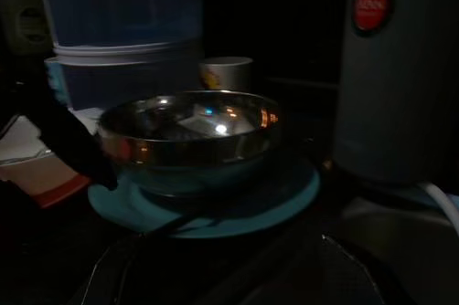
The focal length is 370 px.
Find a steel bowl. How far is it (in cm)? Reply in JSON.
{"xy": [183, 157], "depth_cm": 27.9}
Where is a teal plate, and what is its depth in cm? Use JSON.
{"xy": [289, 189], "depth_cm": 33.5}
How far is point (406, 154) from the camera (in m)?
0.336
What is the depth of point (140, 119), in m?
0.382
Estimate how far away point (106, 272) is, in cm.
8.2
